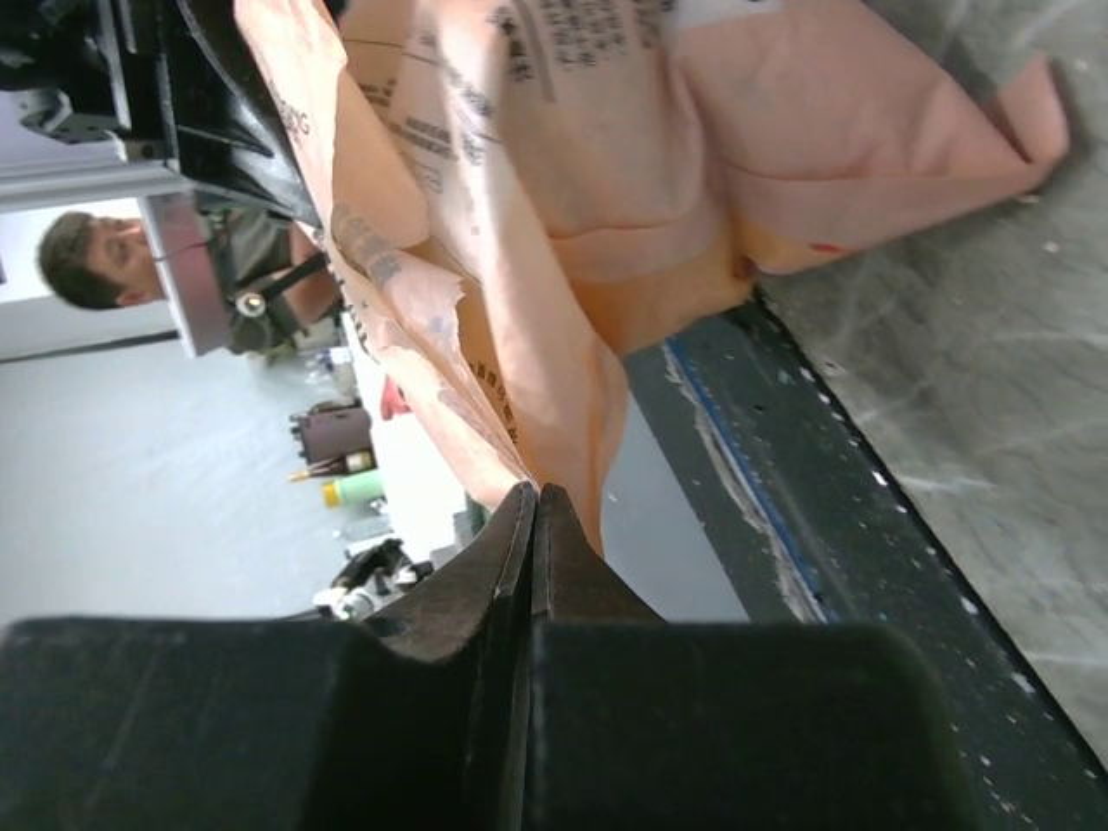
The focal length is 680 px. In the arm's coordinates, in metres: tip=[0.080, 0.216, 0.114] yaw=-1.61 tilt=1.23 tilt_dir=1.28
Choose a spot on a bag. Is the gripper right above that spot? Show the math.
Bag: at (551, 182)
Spot straight below the gripper: (934, 398)
Error right in the image ≈ -0.036 m
Error up in the image ≈ 0.056 m
Image right, in the arm's axes = (cos(yaw), sin(yaw)) = (cos(-1.61), sin(-1.61)) = (-0.039, -0.999)
Image up, in the arm's axes = (-sin(yaw), cos(yaw)) = (0.999, -0.039)
Move = error right × image right + error up × image up = -0.036 × (-0.039, -0.999) + 0.056 × (0.999, -0.039) = (0.057, 0.034) m
Target = tip + move = (0.080, 0.216) + (0.057, 0.034) = (0.137, 0.250) m
Distance to move = √(0.057² + 0.034²) = 0.066 m
Lined up (within 0.02 m)? 0.066 ≥ 0.02, so no
